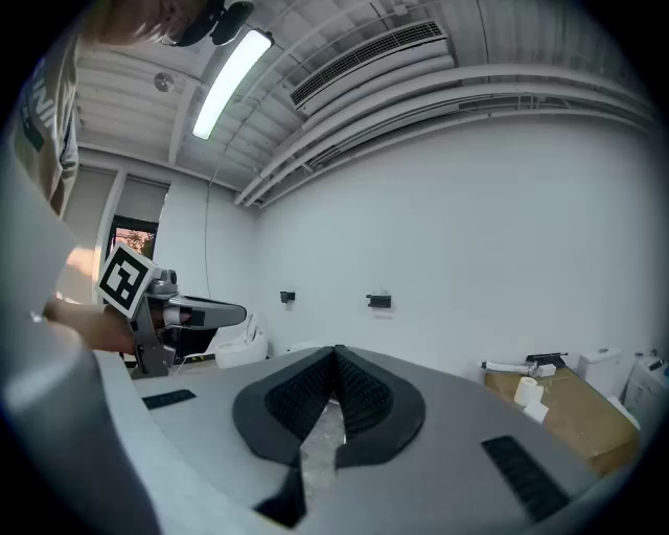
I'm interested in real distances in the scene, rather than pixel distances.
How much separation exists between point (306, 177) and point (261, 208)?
51.55 inches

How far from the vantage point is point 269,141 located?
152.7cm

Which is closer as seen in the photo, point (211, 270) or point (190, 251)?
point (190, 251)

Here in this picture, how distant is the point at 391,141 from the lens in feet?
3.817

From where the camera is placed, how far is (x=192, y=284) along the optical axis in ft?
5.835

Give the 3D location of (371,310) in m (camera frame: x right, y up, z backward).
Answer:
(0.297, -0.338, -1.251)

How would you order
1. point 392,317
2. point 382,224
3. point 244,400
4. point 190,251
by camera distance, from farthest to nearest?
1. point 190,251
2. point 382,224
3. point 392,317
4. point 244,400

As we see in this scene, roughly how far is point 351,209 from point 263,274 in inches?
65.36

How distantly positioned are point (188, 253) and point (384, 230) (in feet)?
8.281

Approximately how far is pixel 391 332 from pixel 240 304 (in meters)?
2.318

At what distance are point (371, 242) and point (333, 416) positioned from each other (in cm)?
150.4

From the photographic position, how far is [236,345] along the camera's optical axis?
5.455 ft

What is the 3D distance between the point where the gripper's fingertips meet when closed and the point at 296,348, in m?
1.394

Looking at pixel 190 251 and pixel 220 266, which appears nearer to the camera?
pixel 190 251

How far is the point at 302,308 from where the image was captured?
1730mm

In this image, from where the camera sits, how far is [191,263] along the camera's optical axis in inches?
70.23

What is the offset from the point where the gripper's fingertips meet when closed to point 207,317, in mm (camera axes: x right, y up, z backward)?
(-154, -7, -56)

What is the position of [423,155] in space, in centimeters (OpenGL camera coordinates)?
(75.9, 98.3, -107.2)

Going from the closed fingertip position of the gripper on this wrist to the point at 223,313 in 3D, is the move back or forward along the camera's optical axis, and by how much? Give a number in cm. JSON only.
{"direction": "forward", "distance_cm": 7.5}

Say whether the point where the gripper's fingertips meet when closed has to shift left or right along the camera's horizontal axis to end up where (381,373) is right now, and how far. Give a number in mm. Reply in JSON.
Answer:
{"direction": "right", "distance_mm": 30}

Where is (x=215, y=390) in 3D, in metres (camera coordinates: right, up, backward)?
(-0.050, -0.051, -0.047)

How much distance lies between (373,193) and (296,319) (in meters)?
1.576

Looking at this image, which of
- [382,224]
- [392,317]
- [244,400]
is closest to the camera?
[244,400]

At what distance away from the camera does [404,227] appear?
1.155 metres

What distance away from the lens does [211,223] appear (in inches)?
79.81

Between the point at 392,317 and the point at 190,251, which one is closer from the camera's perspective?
the point at 392,317

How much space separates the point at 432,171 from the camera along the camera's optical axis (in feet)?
3.388
